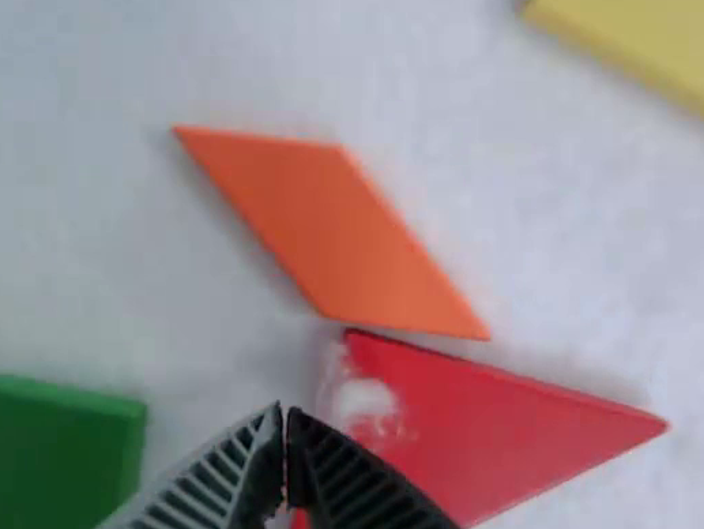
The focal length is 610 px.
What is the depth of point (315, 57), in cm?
12.8
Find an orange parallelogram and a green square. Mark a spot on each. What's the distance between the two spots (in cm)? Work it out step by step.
Orange parallelogram: pixel (327, 229), depth ≈ 12.5 cm
Green square: pixel (55, 458), depth ≈ 13.3 cm
Offset across the image ≈ 7.6 cm
Depth offset = 13.3 - 12.5 = 0.8 cm
Total distance = √(offset across the image² + depth offset²) = √(7.6² + 0.8²) = 7.6 cm
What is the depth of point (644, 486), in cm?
13.6
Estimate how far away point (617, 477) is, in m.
0.136
